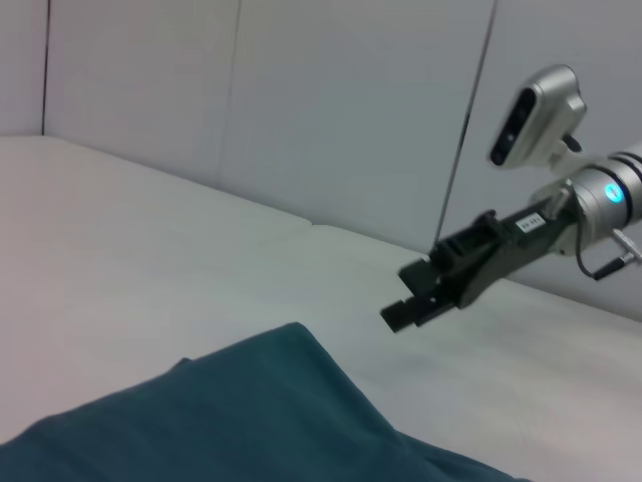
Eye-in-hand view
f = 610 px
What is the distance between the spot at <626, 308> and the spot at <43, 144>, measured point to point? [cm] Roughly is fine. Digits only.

96

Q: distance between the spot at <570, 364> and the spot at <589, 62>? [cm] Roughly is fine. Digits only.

38

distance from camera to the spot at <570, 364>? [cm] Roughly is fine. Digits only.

61

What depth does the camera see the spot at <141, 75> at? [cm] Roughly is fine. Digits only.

105

